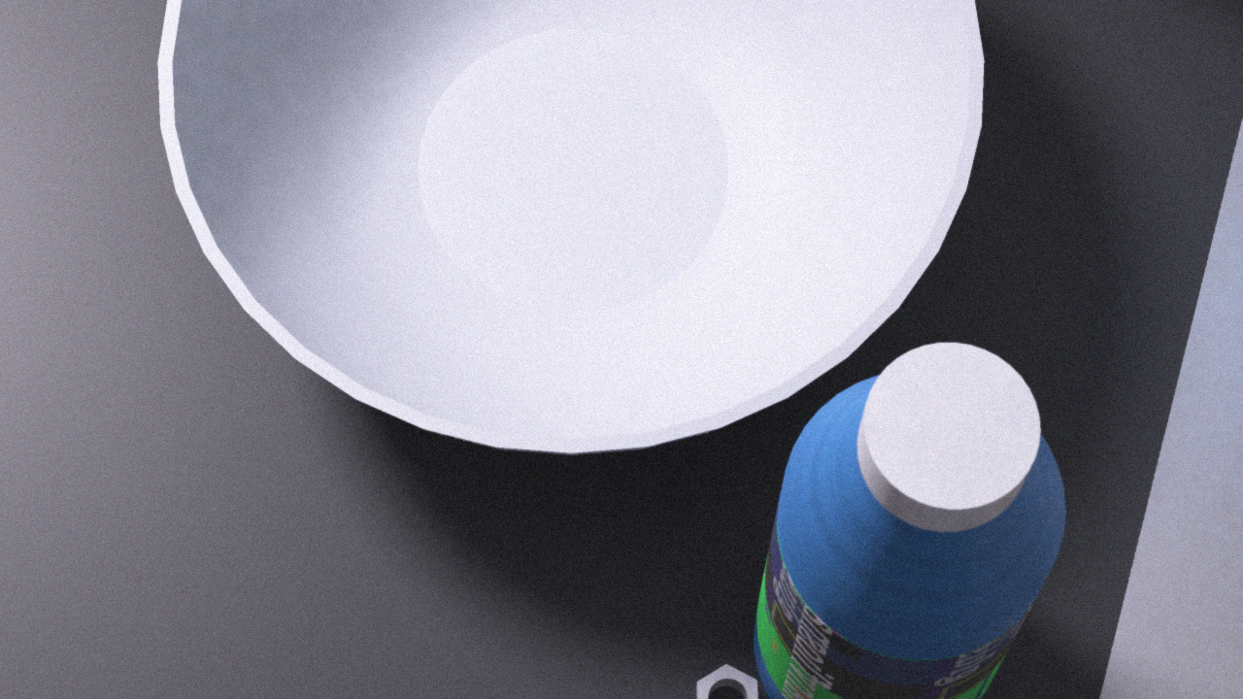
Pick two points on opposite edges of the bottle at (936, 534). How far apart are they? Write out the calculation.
Actual size: about 5.1 cm
Endpoints: (778, 503), (1056, 559)
Size in the image = sqrt((1056 - 778)^2 + (559 - 503)^2) = 284 px
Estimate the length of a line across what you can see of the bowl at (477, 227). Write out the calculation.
Actual size: about 15.6 cm
Endpoints: (192, 227), (948, 227)
Size in the image = 948 - 192 = 756 px
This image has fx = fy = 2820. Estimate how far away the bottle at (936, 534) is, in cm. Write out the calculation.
Distance = focal length * actual size / size in the image = 2820 * 5.1 / 284 = 50.6 cm
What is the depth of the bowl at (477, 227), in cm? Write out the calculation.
Distance = focal length * actual size / size in the image = 2820 * 15.6 / 756 = 58.2 cm
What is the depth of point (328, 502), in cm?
62.3
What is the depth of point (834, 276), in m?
0.617
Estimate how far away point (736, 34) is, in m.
0.656
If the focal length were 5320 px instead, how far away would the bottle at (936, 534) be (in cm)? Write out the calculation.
Distance = focal length * actual size / size in the image = 5320 * 5.1 / 284 = 95.5 cm
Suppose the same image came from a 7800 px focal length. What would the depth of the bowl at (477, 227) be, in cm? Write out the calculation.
Distance = focal length * actual size / size in the image = 7800 * 15.6 / 756 = 161.0 cm
